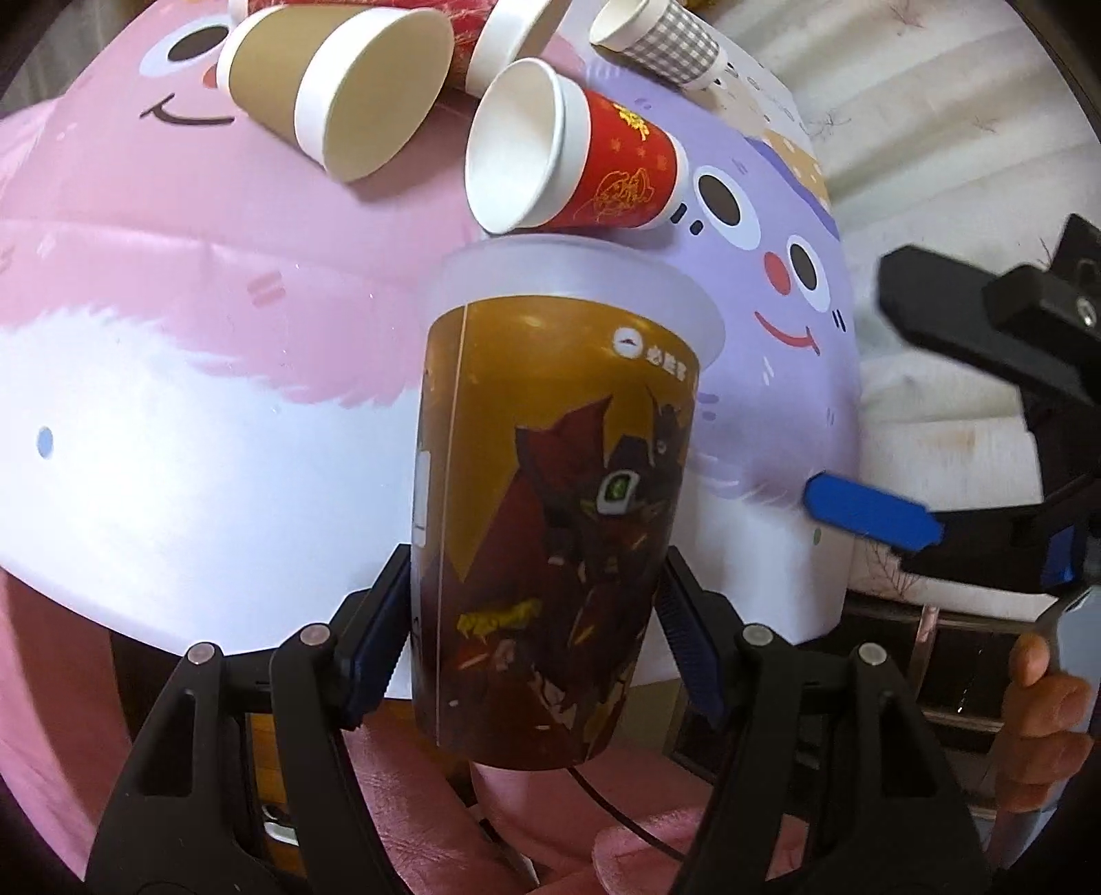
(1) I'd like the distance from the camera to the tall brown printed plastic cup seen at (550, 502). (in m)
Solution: 0.079 meters
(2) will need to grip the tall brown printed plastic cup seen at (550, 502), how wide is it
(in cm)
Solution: 5.7 centimeters
